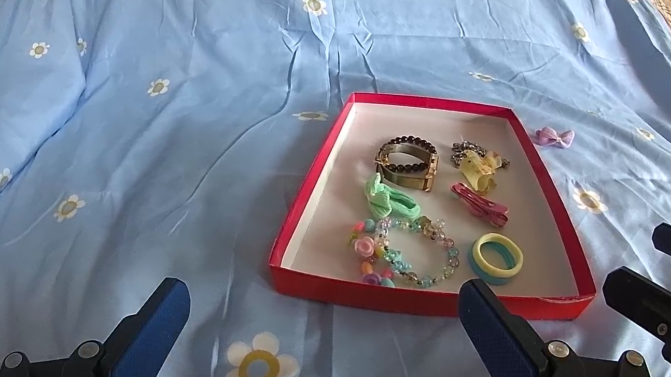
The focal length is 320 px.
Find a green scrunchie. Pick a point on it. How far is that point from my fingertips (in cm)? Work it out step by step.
Where the fingertips would meet: at (323, 273), depth ~ 13.1 cm
Green scrunchie: at (386, 201), depth ~ 24.3 cm
Ahead = object depth - fingertip depth = 24.3 - 13.1 = 11.2 cm
Right of the fingertips ~ 4.8 cm
Down from the fingertips ~ -2.6 cm
Straight-line distance = sqrt(ahead**2 + right**2 + down**2) = sqrt(11.2**2 + 4.8**2 + (-2.6)**2) = 12.5 cm
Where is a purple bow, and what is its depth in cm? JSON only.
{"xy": [478, 205], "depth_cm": 23.9}
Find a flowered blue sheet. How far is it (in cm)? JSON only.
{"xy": [136, 88], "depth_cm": 52.8}
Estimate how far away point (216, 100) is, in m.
0.481
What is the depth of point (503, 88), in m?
0.431
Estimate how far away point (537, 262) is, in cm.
19.6
